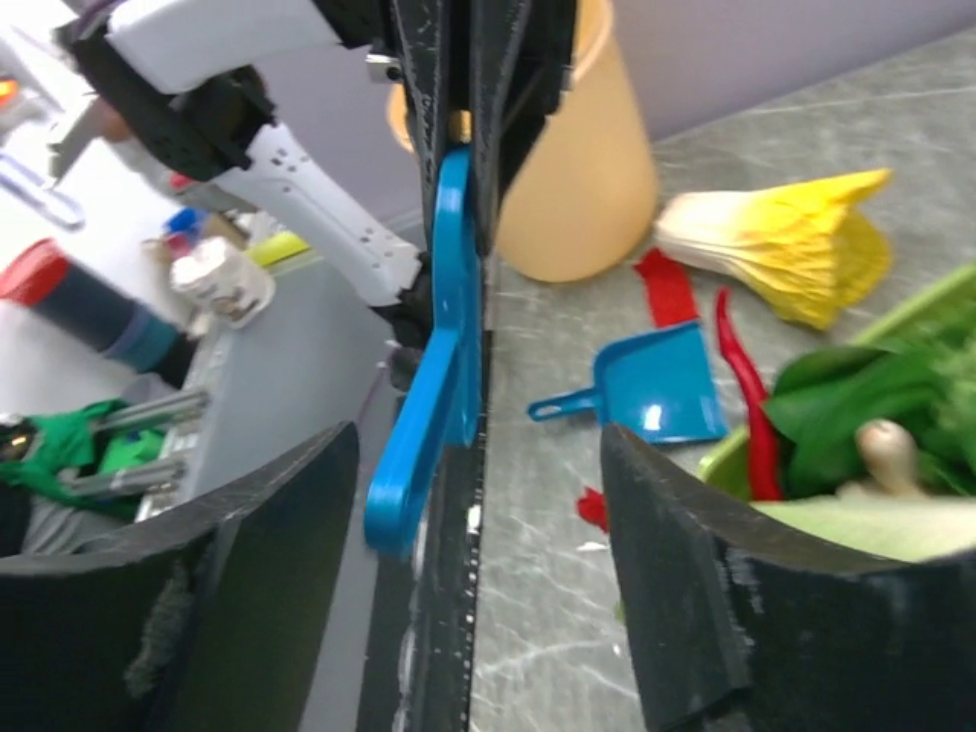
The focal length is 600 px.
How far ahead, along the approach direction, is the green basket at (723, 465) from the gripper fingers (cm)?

About 14.8cm along the axis.

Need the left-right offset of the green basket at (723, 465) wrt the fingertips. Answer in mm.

Roughly 172mm right for the green basket at (723, 465).

